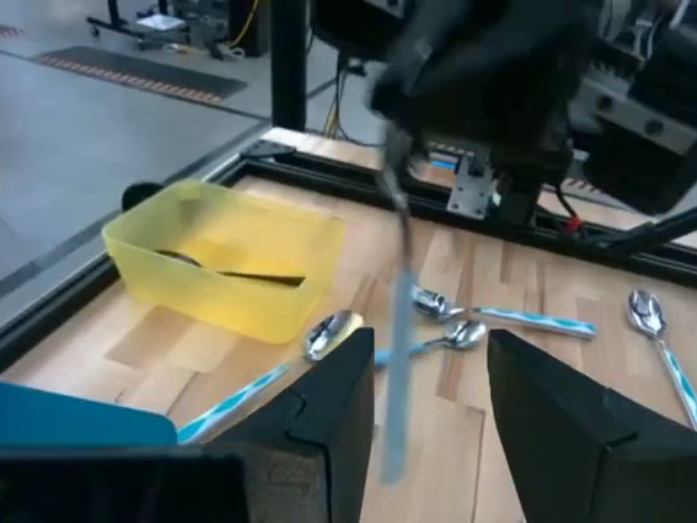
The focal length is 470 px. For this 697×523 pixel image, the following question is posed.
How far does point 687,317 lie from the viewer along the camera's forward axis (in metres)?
0.50

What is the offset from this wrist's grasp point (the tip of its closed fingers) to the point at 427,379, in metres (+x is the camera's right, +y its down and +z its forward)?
(0.048, 0.081, 0.289)

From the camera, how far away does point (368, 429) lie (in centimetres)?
8.8

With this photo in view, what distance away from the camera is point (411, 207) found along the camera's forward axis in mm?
612

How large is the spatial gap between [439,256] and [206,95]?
320.0 cm

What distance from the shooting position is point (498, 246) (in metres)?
0.58

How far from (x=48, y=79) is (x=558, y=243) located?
3.66m

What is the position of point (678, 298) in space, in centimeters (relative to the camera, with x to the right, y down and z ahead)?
(39.4, 4.4, 52.4)

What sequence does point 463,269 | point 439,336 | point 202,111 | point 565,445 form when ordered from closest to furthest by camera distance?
1. point 565,445
2. point 439,336
3. point 463,269
4. point 202,111

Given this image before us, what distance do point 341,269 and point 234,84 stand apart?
3424mm

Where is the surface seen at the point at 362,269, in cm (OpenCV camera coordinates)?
(1.6, 0.9, 51.4)

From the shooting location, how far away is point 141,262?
1.340 ft

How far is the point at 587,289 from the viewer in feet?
1.71

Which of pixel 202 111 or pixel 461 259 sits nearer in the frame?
pixel 461 259

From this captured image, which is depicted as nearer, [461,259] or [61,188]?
[461,259]

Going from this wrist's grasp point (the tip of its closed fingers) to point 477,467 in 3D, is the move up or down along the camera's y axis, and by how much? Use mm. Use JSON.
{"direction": "down", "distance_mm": 130}

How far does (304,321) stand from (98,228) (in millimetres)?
1855

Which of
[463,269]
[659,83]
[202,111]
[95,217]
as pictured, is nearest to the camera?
[659,83]

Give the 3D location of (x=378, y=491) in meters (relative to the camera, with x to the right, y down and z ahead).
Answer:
(0.021, 0.156, 0.315)

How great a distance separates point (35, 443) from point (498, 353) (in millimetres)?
323

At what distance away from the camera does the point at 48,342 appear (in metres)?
0.40

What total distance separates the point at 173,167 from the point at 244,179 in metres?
2.02

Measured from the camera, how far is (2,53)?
3.54 meters

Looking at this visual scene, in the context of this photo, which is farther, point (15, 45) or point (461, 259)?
point (15, 45)

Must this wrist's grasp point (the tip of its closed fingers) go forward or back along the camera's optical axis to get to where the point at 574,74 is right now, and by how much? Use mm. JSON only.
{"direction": "forward", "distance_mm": 53}

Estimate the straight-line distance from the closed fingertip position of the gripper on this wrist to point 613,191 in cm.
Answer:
12.6

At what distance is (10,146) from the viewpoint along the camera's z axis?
2482 mm
